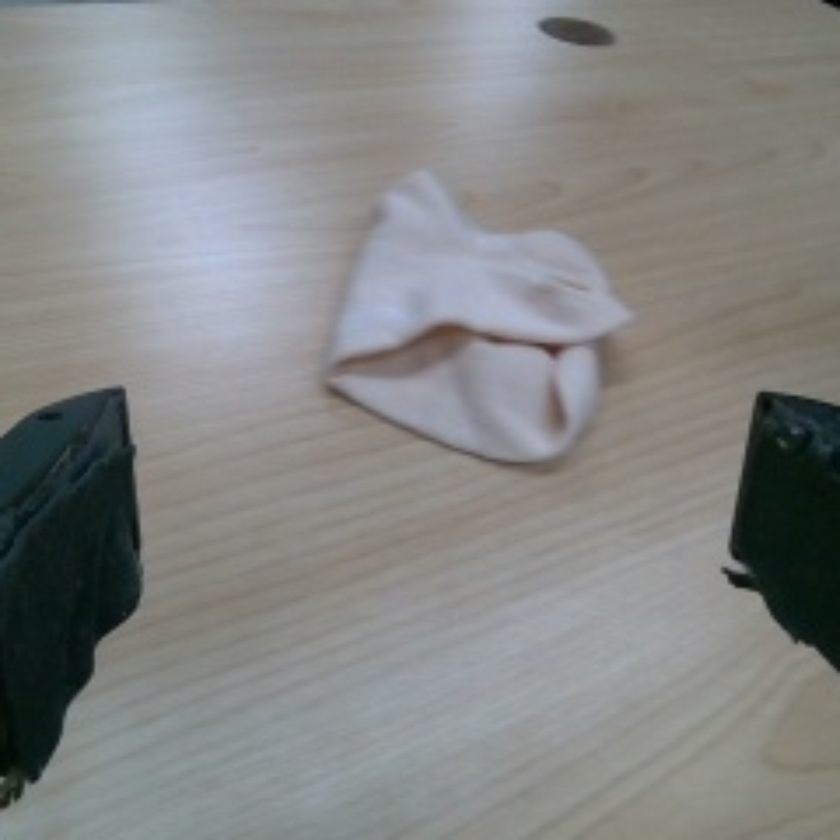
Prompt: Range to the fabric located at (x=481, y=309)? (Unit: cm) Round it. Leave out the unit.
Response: 23

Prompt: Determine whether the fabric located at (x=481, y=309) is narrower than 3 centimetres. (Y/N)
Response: N

